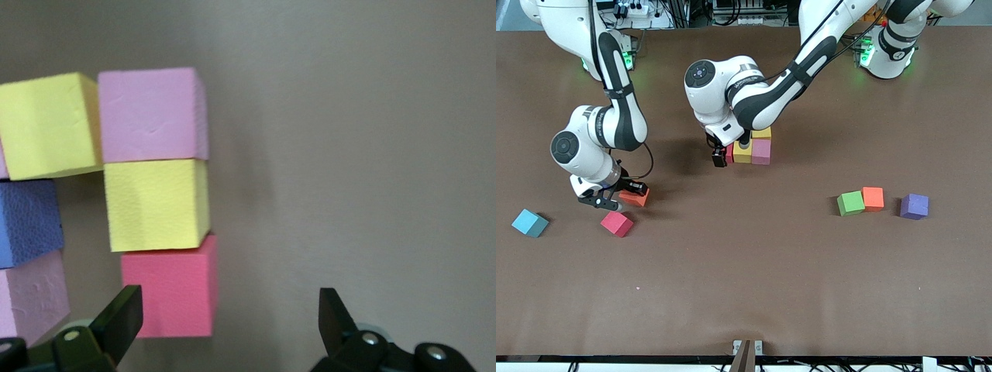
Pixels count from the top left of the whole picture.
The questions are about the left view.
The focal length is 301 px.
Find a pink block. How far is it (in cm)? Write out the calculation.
Position in the image: (152, 114)
Edge pixels: (151, 69), (155, 159)
Apparent size = sqrt((155 - 151)**2 + (159 - 69)**2) = 90 px
Actual size ~ 5.8 cm
Distance = focal length * actual size / apparent size = 301 * 5.8 / 90 = 19.4 cm
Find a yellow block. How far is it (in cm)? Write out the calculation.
Position in the image: (157, 206)
Edge pixels: (155, 160), (159, 250)
Apparent size = sqrt((159 - 155)**2 + (250 - 160)**2) = 90 px
Actual size ~ 5.9 cm
Distance = focal length * actual size / apparent size = 301 * 5.9 / 90 = 19.7 cm
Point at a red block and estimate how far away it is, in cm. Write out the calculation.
Position in the image: (171, 287)
Edge pixels: (168, 251), (172, 337)
Apparent size = sqrt((172 - 168)**2 + (337 - 251)**2) = 86 px
Actual size ~ 6.0 cm
Distance = focal length * actual size / apparent size = 301 * 6.0 / 86 = 21.0 cm
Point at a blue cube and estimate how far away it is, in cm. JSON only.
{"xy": [27, 221], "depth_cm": 21.9}
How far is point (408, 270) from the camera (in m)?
0.268
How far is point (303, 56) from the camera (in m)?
0.256
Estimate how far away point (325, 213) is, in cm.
26.3
